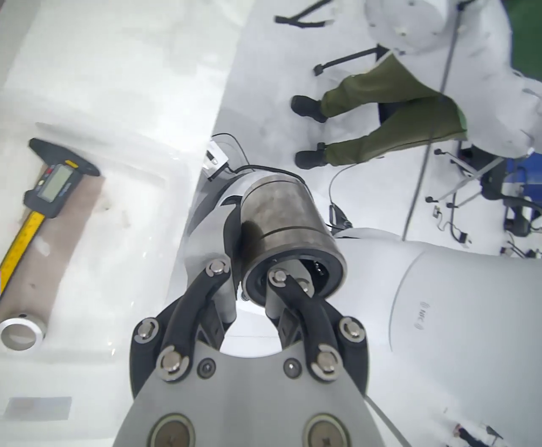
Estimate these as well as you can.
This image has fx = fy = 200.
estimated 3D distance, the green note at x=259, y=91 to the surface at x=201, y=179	not found
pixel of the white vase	white vase not visible
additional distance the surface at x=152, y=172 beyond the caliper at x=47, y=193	6.2 centimeters
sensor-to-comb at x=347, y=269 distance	no comb visible
